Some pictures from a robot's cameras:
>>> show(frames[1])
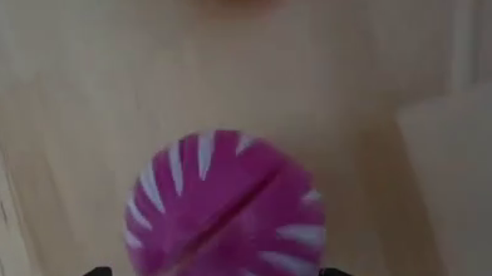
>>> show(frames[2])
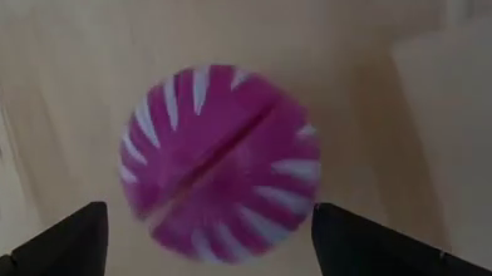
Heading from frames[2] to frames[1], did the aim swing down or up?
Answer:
up
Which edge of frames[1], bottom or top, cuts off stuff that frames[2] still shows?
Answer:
bottom
